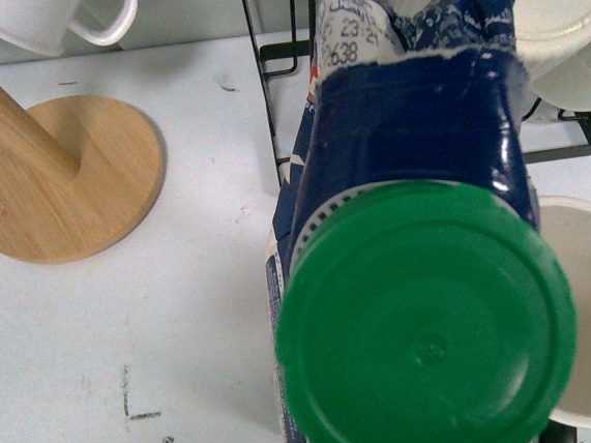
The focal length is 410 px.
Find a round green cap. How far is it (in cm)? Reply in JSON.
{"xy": [426, 331], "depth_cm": 5.7}
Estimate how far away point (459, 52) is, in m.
0.056
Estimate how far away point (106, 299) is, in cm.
25.2
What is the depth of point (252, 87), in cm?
31.4
